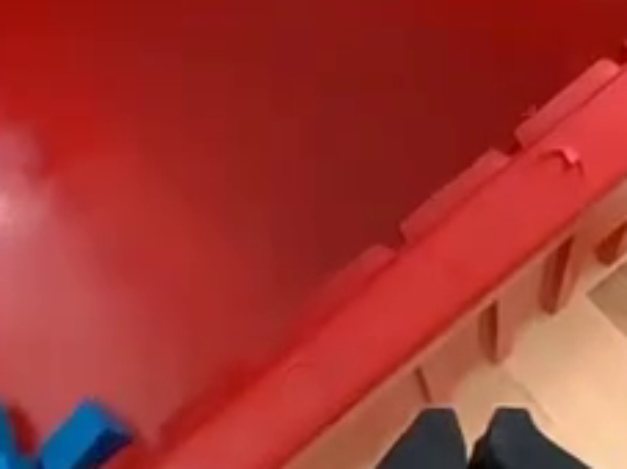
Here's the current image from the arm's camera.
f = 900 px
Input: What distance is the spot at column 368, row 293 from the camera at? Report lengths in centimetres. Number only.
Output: 17.5
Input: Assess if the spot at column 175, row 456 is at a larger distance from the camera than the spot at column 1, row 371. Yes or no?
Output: no
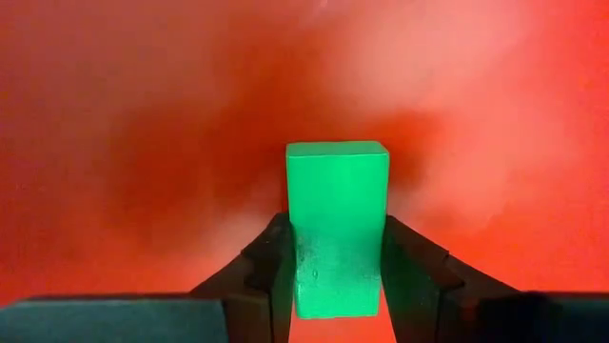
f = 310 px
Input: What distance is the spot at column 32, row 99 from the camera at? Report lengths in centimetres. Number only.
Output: 9.4
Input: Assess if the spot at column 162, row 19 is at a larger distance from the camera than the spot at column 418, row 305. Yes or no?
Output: yes
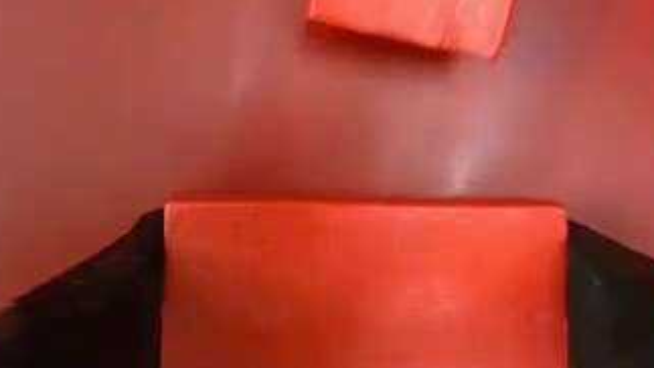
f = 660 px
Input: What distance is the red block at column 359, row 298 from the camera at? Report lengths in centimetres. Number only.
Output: 9.8
